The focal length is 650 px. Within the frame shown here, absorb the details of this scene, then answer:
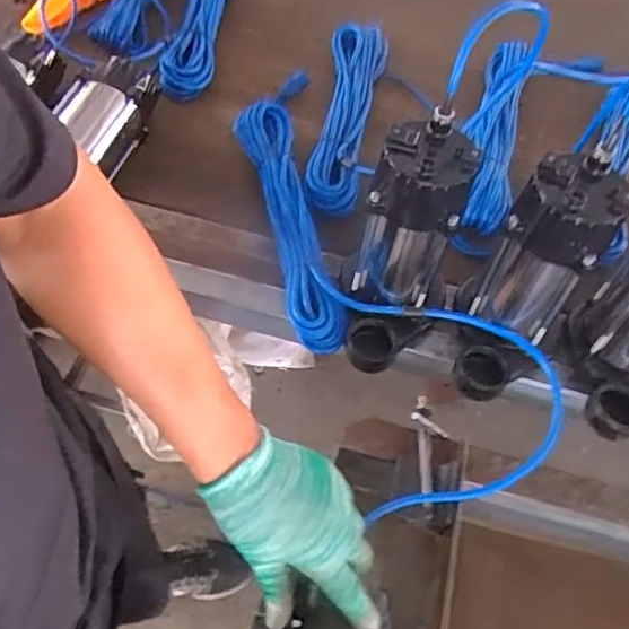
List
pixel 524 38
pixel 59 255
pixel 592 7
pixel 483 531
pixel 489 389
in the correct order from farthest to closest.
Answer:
pixel 592 7 > pixel 524 38 > pixel 483 531 > pixel 489 389 > pixel 59 255

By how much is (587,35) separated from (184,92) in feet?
2.439

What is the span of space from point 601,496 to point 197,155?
2.103ft

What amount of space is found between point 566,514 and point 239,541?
35.7 cm

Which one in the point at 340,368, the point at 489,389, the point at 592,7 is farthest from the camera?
the point at 340,368

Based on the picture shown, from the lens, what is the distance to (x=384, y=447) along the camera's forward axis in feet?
2.220

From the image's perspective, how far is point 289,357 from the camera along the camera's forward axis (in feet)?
5.097

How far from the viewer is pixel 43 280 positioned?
1.372 feet

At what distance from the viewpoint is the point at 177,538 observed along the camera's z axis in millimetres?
1334

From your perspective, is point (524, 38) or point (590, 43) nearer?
point (524, 38)

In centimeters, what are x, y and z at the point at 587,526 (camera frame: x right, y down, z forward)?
(27.5, 21.3, 67.5)

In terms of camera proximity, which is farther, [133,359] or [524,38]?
[524,38]

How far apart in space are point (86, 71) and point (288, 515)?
2.050ft

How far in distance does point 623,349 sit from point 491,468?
0.613 ft

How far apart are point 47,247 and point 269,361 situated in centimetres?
117.1

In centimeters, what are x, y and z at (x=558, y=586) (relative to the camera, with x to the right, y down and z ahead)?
(27.1, 30.3, 74.9)

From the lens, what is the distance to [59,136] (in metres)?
0.391

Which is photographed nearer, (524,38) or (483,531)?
(483,531)

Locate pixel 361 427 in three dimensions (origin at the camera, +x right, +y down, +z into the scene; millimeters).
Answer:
(49, 118, 687)

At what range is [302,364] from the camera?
5.118ft

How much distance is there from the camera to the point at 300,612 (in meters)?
0.525

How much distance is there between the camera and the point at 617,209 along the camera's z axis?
1.842 ft

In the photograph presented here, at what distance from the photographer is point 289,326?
73.1 centimetres
